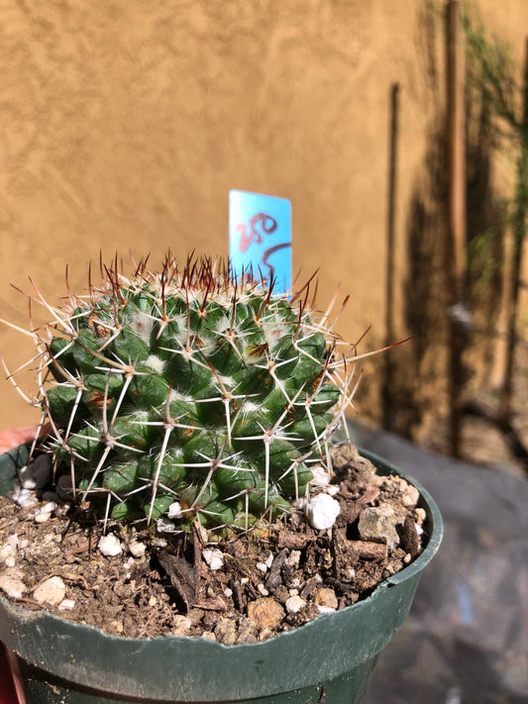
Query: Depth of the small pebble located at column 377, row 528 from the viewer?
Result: The small pebble located at column 377, row 528 is at a depth of 19.8 cm.
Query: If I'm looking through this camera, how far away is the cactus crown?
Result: From where the picture was taken, the cactus crown is about 18.3 cm away.
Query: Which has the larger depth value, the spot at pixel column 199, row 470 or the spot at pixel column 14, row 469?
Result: Between the spot at pixel column 199, row 470 and the spot at pixel column 14, row 469, the one lying at greater depth is the spot at pixel column 14, row 469.
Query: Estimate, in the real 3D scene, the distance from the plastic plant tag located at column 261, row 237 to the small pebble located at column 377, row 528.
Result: The Euclidean distance from the plastic plant tag located at column 261, row 237 to the small pebble located at column 377, row 528 measures 8.8 cm.
